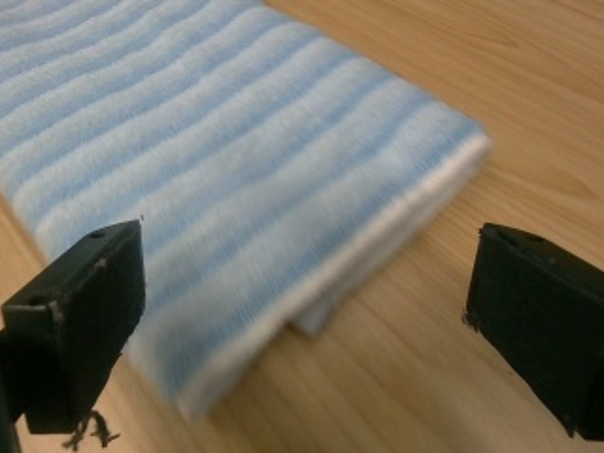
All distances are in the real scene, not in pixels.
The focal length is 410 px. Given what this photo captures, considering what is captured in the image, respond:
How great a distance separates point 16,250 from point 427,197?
5.84 inches

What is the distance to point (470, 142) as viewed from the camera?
0.482 ft

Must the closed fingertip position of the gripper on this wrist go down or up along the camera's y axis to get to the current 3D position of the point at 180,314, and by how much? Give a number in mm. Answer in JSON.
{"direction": "down", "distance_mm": 21}

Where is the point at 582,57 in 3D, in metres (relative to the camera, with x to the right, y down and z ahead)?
(0.135, -0.082, 0.211)

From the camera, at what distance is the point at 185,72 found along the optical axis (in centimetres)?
17.6

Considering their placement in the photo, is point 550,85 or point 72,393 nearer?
point 72,393

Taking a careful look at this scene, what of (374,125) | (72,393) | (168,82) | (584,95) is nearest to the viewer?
(72,393)

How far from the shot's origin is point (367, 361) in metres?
0.13

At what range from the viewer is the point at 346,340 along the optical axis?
132 millimetres

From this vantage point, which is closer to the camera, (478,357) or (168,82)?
(478,357)

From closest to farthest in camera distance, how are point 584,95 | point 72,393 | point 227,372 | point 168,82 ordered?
point 72,393 < point 227,372 < point 168,82 < point 584,95

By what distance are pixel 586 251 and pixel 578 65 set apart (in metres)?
0.11

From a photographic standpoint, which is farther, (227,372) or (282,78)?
(282,78)

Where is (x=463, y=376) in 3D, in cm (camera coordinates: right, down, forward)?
(4.8, 4.5, 12.8)

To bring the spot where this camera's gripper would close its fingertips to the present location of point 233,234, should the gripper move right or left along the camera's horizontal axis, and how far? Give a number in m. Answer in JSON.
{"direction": "left", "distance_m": 0.022}

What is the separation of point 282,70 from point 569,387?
142 millimetres

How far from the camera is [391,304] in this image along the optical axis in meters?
0.14

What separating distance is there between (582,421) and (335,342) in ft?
0.23

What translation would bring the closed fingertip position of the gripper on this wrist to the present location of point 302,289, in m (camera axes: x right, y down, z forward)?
(0.001, 0.013, 0.013)

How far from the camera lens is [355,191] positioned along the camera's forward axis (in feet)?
0.46

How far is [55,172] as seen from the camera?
0.15 meters

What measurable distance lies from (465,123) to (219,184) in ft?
0.29

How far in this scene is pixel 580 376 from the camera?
0.234 feet

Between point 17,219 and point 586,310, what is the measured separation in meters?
0.17

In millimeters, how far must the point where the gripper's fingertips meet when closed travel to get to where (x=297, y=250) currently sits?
15

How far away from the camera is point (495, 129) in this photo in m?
0.18

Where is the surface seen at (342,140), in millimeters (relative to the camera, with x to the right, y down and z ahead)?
(14, -31, 151)
